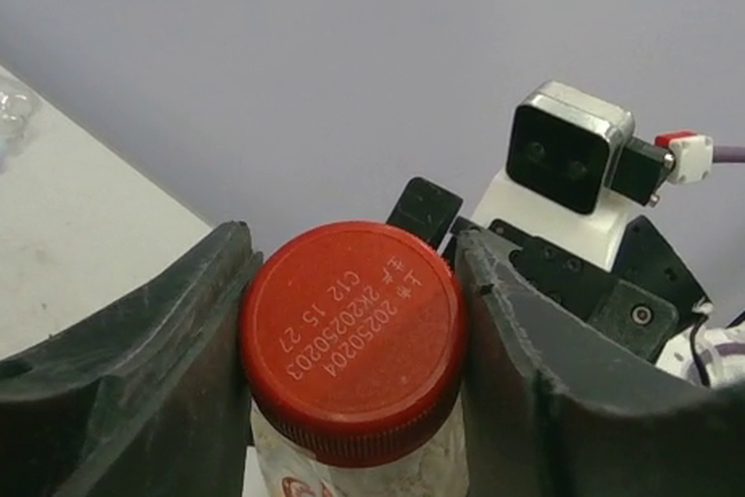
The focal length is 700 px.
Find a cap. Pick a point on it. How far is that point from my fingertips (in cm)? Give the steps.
Where the fingertips would meet: pixel (356, 241), depth ~ 14.9 cm
Cap: pixel (352, 307), depth ~ 11.5 cm
Ahead = object depth - fingertip depth = 11.5 - 14.9 = -3.4 cm
Right of the fingertips ~ 0.1 cm
Down from the fingertips ~ 0.7 cm
Distance = sqrt(ahead**2 + right**2 + down**2) = sqrt((-3.4)**2 + 0.1**2 + 0.7**2) = 3.5 cm
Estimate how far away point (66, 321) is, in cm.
57.4
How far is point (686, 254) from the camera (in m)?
0.78
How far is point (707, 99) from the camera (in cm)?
71.0
